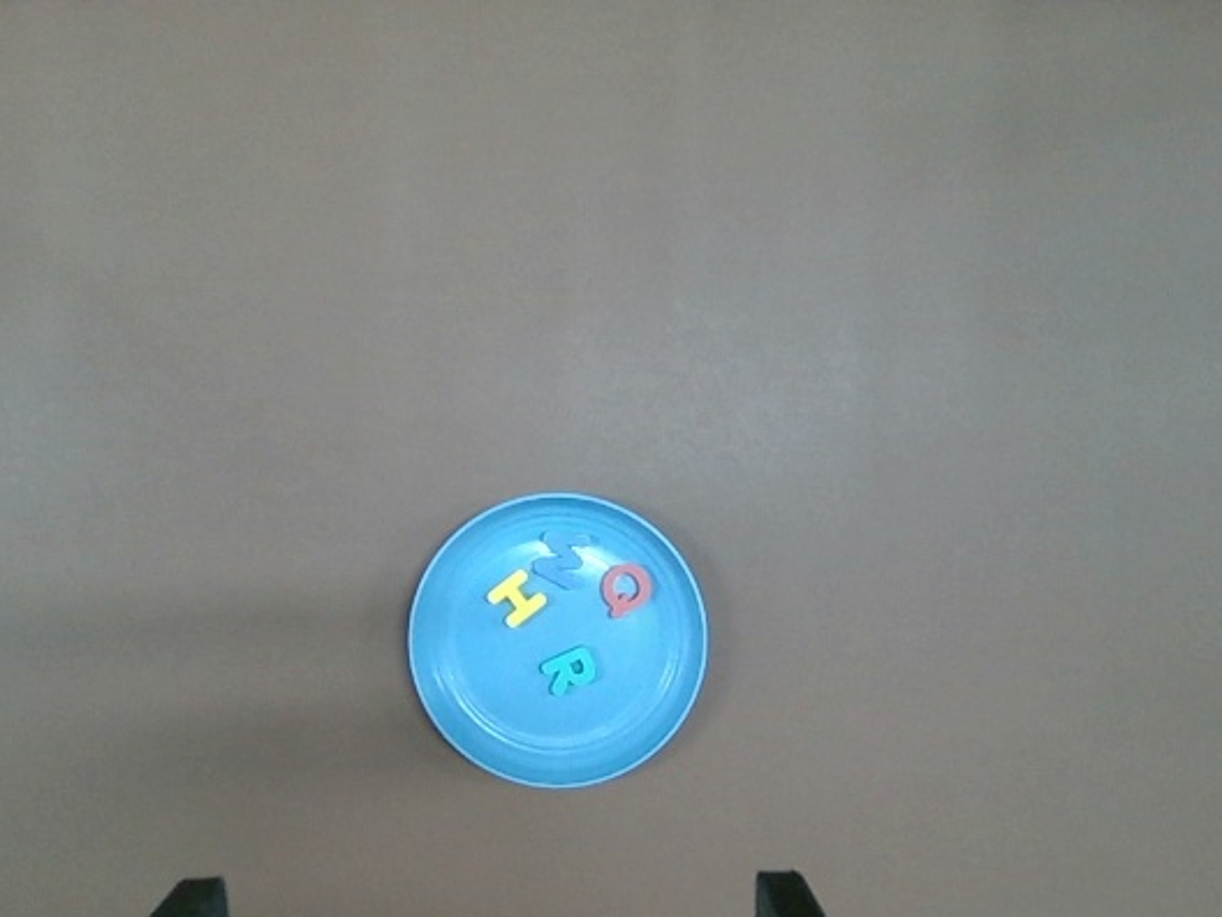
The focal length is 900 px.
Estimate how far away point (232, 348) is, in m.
0.604
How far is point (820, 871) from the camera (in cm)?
62.8
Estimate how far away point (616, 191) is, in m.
0.595
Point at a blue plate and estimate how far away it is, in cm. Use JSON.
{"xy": [556, 619], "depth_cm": 61.1}
